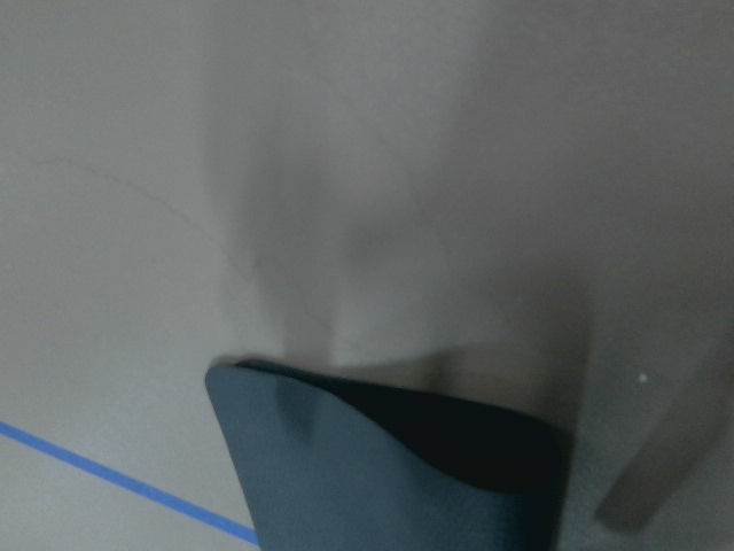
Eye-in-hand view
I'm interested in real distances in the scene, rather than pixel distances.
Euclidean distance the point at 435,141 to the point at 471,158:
0.3 inches
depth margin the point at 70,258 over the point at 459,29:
2.8 inches
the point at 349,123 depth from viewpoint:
4.2 inches
